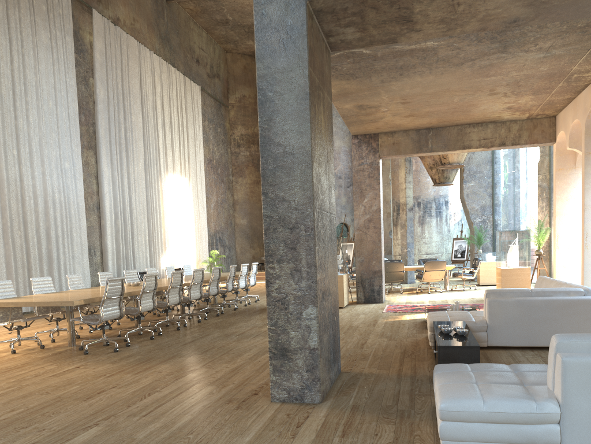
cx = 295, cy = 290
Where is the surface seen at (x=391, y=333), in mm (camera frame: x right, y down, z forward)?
(1424, 643, 7563)

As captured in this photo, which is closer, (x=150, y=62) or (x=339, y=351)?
(x=339, y=351)

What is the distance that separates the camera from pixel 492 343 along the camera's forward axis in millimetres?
6125

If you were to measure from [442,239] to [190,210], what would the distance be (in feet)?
39.1

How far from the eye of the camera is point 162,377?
540cm

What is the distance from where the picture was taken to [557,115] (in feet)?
34.3

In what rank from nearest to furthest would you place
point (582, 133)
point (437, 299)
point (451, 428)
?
point (451, 428)
point (582, 133)
point (437, 299)

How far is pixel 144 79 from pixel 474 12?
15.9m

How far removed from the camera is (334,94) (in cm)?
845

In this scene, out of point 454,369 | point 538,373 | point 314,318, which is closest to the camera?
point 538,373

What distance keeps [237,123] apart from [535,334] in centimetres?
2321

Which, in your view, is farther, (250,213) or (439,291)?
(250,213)

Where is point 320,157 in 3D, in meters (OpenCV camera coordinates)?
(0.22, -1.17, 4.46)

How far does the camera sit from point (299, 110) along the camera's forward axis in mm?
4105

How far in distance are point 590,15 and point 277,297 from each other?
3.73 metres

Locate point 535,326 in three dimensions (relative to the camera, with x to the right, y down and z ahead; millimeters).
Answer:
(2835, 421, 5995)

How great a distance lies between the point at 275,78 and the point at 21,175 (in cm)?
1038

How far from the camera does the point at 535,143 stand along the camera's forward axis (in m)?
10.7

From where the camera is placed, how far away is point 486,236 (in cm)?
1662

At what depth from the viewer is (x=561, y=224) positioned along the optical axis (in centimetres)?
1075

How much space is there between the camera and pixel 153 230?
18.2 metres

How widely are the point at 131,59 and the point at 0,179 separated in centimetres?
765

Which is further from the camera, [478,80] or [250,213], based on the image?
[250,213]
